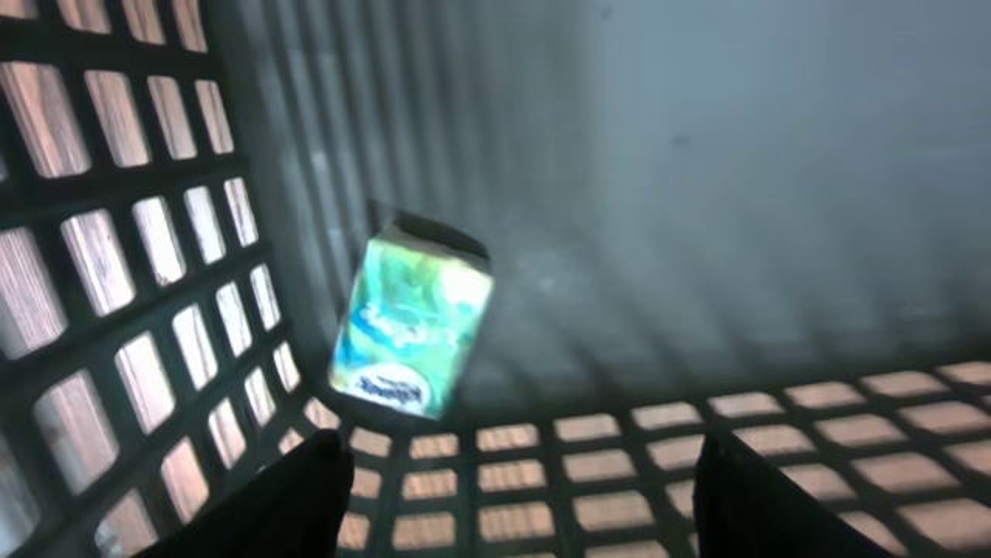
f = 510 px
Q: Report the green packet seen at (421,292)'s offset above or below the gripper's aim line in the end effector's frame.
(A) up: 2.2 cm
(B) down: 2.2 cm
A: B
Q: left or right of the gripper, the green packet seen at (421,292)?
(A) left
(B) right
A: A
